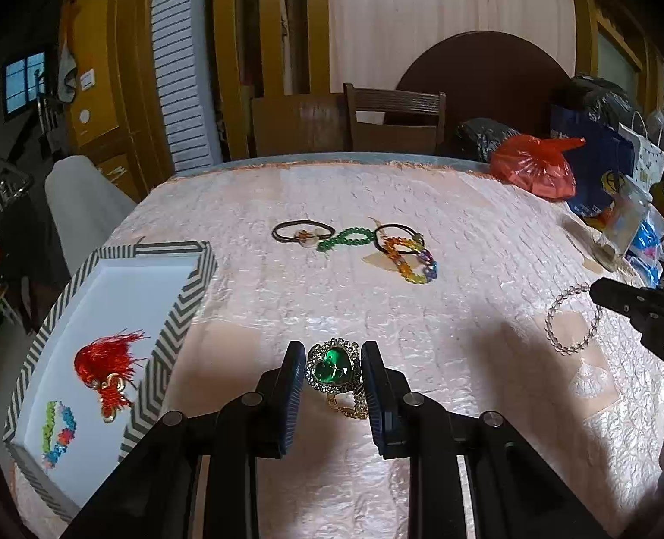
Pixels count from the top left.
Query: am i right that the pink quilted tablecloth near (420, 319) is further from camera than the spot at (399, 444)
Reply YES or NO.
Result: YES
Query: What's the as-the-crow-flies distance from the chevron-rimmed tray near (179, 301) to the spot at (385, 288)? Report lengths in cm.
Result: 20.0
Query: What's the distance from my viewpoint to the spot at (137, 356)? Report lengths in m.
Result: 0.198
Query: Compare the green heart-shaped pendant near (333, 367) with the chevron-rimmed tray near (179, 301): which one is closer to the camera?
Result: green heart-shaped pendant
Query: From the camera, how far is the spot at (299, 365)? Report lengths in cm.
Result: 10.2
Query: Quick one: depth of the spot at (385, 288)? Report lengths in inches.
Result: 10.5
